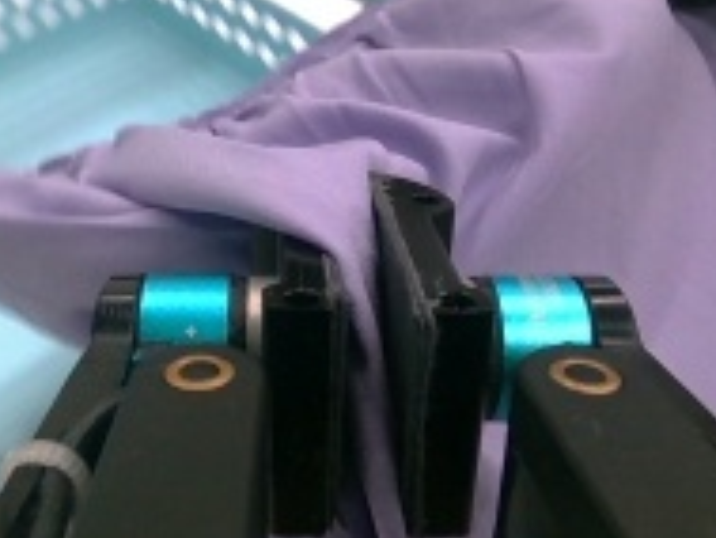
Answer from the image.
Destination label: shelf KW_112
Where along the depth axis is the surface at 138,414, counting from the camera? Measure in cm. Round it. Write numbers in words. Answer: Seven centimetres
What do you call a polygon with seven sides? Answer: A heptagon
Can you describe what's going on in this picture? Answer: A black two-jawed gripper is positioned around a fold of soft purple fabric, which is bunched and draped across the view. Behind it on the left is a light blue surface with a perforated pattern, which looks like a plastic basket.
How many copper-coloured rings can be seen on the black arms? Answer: There are two copper-coloured rings, one on each arm.
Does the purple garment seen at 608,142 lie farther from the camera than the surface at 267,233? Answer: Yes
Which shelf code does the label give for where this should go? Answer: The label gives the shelf code KW_112.
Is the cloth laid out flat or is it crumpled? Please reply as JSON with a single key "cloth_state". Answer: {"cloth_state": "crumpled"}
